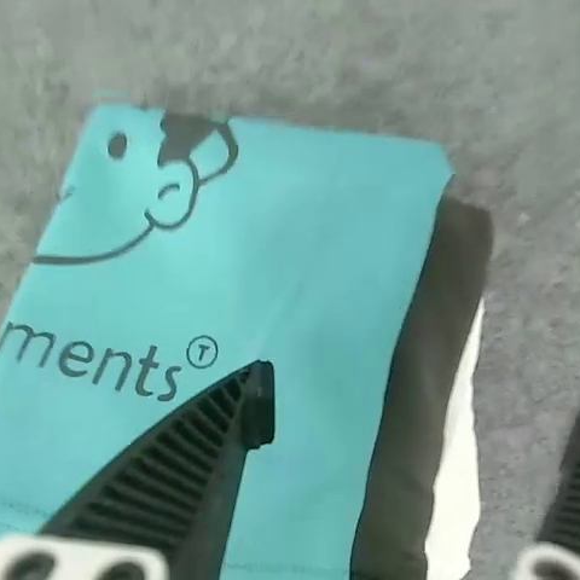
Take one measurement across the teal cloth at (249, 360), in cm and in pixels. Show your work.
Actual size ≈ 13.6 cm
Edge pixels: (13, 300), (382, 395)
Size in the image = √((382 − 13)² + (395 − 300)²) = 381 px
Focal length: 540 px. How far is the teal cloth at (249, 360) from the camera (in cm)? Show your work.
Depth = focal length × actual size ÷ size in the image = 540 × 13.6 ÷ 381 = 19.3 cm
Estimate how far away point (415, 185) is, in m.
0.18
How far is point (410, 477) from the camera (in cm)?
19.7
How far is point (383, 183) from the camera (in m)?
0.18
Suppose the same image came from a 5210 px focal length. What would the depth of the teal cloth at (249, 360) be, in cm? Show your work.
Depth = focal length × actual size ÷ size in the image = 5210 × 13.6 ÷ 381 = 186.0 cm
